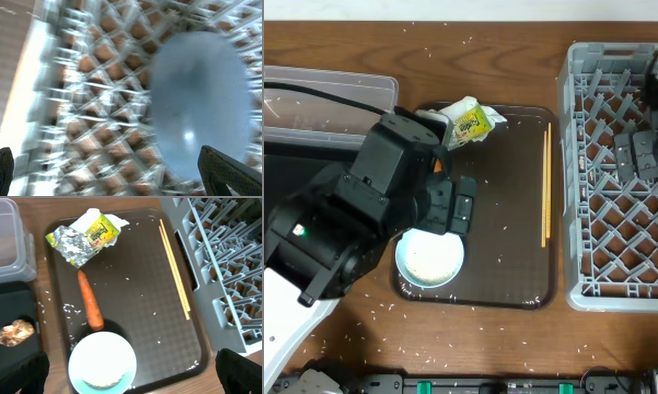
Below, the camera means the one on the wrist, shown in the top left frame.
### My fingers vs the blue dish near (200, 103): how far apart, left to right? A rough figure will do. Reply in plain English.
Maybe 9 centimetres to the right.

### From where this photo was taken, how far away is the blue dish near (200, 103)? A rough figure will do. Reply in plain English.
I'd say 18 centimetres.

